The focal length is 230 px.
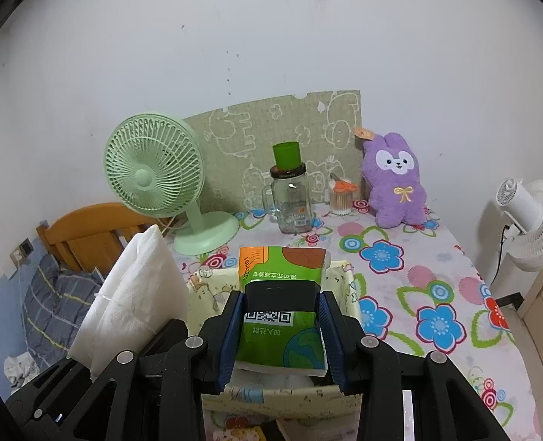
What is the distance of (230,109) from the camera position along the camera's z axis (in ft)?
1.691

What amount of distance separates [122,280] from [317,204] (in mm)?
545

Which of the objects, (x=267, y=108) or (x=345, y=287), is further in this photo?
(x=267, y=108)

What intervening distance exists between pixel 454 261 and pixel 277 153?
0.387 meters

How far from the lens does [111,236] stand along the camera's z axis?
720 millimetres

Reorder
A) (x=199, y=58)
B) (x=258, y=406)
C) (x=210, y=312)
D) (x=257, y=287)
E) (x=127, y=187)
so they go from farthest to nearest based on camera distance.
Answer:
(x=199, y=58) > (x=127, y=187) > (x=210, y=312) > (x=258, y=406) > (x=257, y=287)

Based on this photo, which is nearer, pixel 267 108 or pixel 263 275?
pixel 263 275

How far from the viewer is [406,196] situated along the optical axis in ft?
1.381

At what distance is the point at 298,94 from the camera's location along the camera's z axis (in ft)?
1.578

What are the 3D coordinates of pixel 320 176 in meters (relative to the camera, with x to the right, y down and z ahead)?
(0.124, -0.111, 0.576)

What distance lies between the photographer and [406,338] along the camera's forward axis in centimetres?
23.6

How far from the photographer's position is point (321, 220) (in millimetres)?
526

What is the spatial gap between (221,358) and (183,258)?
46.6cm

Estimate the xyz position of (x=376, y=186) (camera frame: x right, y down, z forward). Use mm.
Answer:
(221, -75, 458)

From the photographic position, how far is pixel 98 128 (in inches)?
21.59

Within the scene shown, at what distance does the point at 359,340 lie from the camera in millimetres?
72

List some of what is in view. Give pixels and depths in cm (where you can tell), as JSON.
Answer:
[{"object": "purple plush rabbit", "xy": [394, 184], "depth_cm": 42.9}, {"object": "glass jar", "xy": [290, 203]}, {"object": "small cotton-swab container", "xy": [341, 199], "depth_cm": 50.9}, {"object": "white fan", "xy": [533, 222]}, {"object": "green desk fan", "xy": [157, 180], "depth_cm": 37.2}, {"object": "pale yellow fabric basket", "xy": [207, 286], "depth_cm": 28.8}]

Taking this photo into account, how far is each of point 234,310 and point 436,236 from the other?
459 mm
